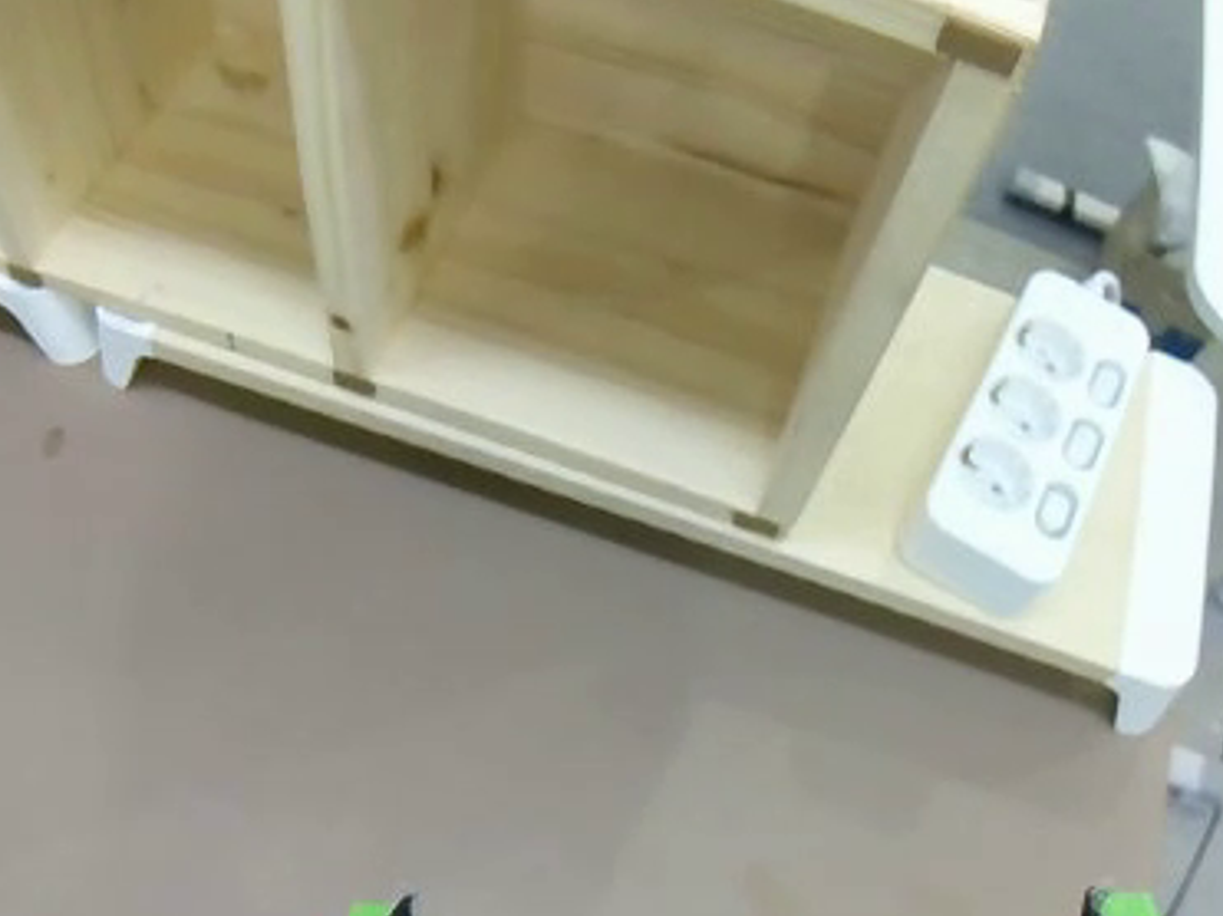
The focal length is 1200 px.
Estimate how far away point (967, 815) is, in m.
0.546
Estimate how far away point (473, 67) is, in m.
0.481
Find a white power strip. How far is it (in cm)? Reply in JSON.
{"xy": [993, 535], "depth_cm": 50.1}
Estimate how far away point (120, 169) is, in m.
0.526
